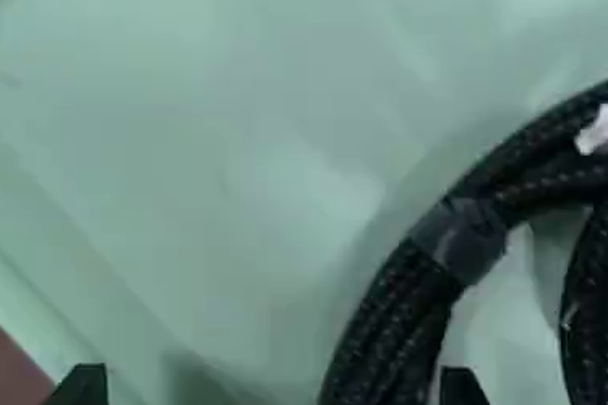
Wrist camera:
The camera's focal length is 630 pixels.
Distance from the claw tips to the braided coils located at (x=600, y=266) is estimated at 8 cm.
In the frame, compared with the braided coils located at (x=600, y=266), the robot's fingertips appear lower.
